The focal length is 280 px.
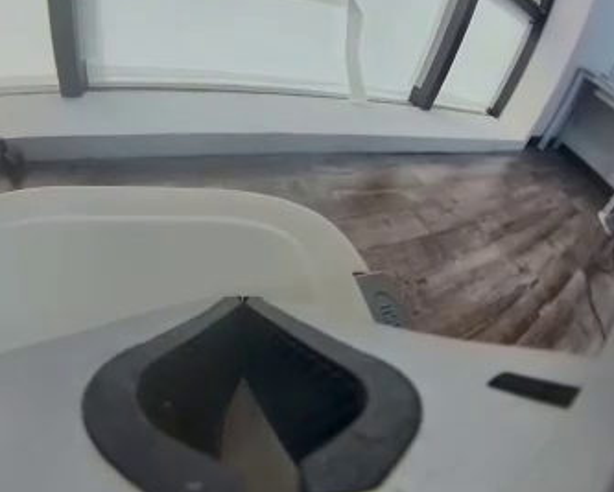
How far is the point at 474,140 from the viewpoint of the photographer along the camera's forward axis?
1.436 m

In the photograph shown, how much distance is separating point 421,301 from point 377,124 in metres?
0.749

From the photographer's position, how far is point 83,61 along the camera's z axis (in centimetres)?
59.8

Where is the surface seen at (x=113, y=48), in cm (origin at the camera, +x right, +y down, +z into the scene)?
(-66.0, -66.2, 64.1)

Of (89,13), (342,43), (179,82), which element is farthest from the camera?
(342,43)

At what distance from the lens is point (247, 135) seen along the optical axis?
797 millimetres

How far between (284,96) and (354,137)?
344mm

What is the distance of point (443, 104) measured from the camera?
1.613 m

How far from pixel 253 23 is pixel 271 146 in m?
0.494

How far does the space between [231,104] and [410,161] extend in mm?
794

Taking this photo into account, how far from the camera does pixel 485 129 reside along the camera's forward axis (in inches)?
62.84

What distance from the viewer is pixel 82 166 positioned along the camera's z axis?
0.598 m

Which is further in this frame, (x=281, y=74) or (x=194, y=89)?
(x=281, y=74)

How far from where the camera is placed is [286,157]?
36.00 inches

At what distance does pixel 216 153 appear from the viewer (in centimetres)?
79.7

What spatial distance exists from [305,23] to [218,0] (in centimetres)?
36.4

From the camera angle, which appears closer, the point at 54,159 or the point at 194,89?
the point at 54,159

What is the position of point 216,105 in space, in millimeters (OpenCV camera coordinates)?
(-305, -483, 846)

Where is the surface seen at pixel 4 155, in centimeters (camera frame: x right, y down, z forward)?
(-80.0, -18.3, 44.5)

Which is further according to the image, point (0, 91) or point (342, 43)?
point (342, 43)

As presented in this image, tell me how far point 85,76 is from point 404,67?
1495 mm

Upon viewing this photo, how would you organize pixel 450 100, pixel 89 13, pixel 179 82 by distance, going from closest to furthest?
1. pixel 89 13
2. pixel 179 82
3. pixel 450 100

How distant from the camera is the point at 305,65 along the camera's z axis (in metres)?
1.031
